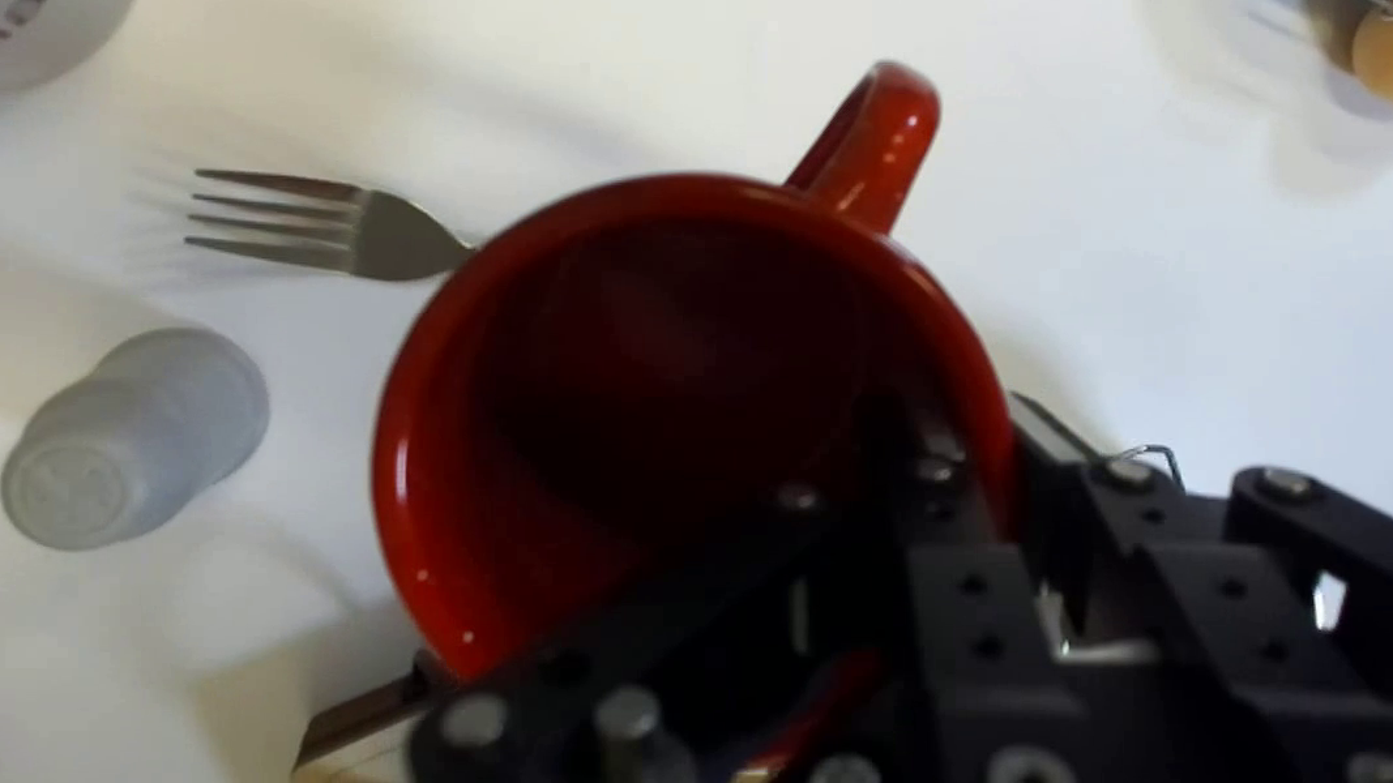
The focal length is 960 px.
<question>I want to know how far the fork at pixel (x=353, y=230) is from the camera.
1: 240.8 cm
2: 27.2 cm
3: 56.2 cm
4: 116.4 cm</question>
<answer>2</answer>
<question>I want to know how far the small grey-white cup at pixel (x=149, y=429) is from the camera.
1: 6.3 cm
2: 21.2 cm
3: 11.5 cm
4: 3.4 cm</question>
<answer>2</answer>
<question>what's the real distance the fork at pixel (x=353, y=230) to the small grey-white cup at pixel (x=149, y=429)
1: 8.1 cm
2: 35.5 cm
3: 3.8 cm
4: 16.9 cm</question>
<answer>1</answer>
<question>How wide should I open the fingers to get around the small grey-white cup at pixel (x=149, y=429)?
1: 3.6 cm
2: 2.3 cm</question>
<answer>1</answer>
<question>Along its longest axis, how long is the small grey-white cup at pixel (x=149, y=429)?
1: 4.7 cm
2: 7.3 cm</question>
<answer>2</answer>
